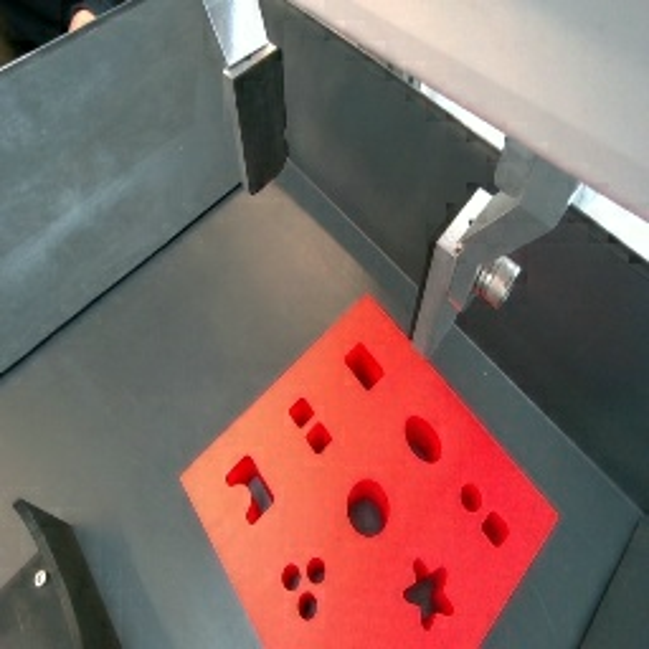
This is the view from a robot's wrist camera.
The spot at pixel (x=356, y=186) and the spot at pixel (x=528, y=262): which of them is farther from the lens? The farther one is the spot at pixel (x=356, y=186).
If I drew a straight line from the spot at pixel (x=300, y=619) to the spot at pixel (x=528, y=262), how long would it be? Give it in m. My estimate is 0.300 metres.
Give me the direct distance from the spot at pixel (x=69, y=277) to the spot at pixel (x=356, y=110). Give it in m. 0.372 metres or so.
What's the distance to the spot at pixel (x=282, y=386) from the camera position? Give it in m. Roughly 0.376 metres.
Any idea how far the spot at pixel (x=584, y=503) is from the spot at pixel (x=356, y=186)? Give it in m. It comes to 0.352 metres.
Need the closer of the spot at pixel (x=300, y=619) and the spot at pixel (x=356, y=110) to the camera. Going with the spot at pixel (x=300, y=619).
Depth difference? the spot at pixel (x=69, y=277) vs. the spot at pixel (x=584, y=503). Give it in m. The gap is 0.102 metres.
